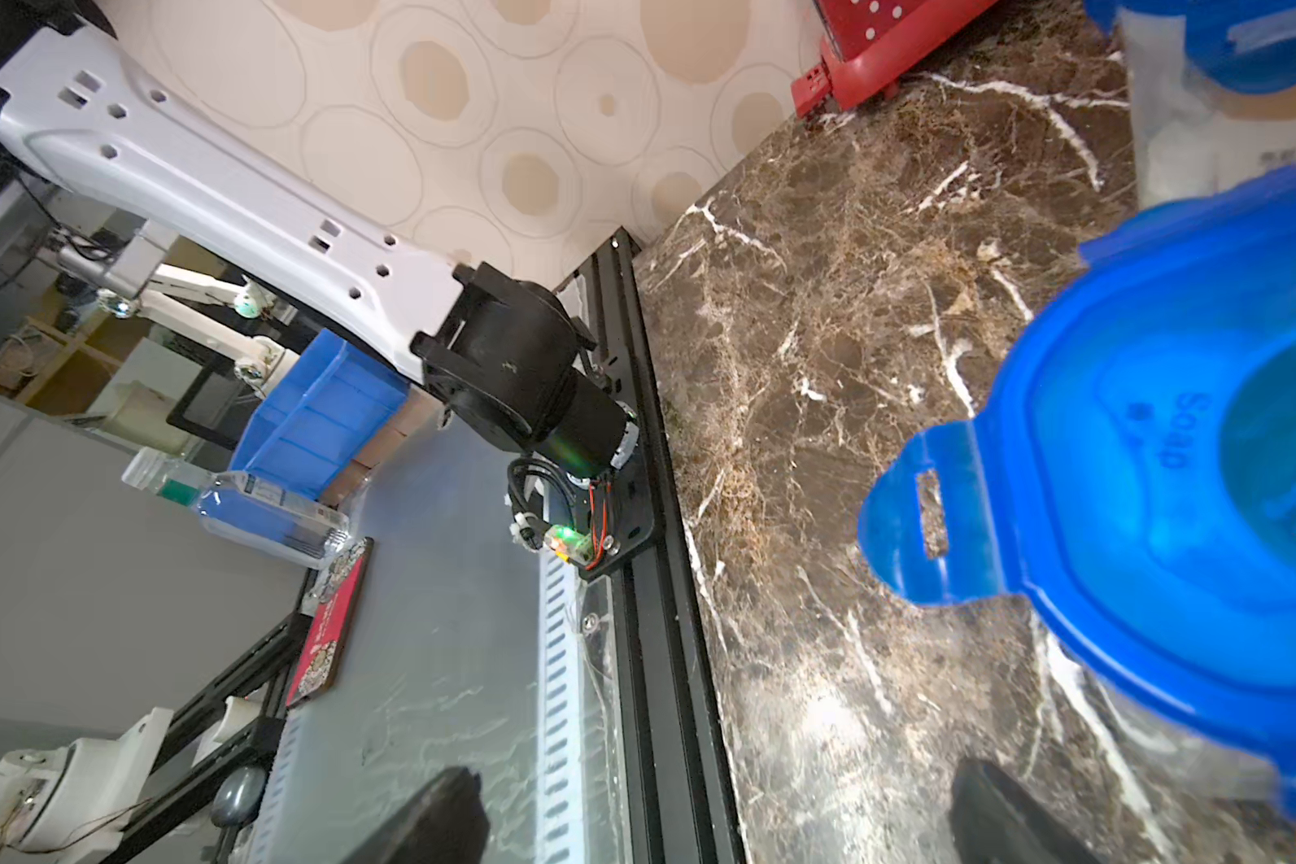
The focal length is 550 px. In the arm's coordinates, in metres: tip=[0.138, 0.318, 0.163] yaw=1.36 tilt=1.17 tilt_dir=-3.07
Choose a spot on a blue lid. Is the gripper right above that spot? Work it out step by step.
Blue lid: pixel (1219, 472)
Going straight down, the gripper lands at: (951, 851)
Offset right in the image ≈ 0.085 m
Offset up in the image ≈ 0.033 m
Image right, in the arm's axes = (cos(yaw), sin(yaw)) = (cos(1.36), sin(1.36)) = (0.209, 0.978)
Image up, in the arm's axes = (-sin(yaw), cos(yaw)) = (-0.978, 0.209)
Move = offset right × image right + offset up × image up = 0.085 × (0.209, 0.978) + 0.033 × (-0.978, 0.209) = (-0.015, 0.090) m
Target = tip + move = (0.138, 0.318) + (-0.015, 0.090) = (0.123, 0.408) m
Distance to move = √((-0.015)² + 0.090²) = 0.091 m
Lined up (within 0.02 m)? 0.091 ≥ 0.02, so no
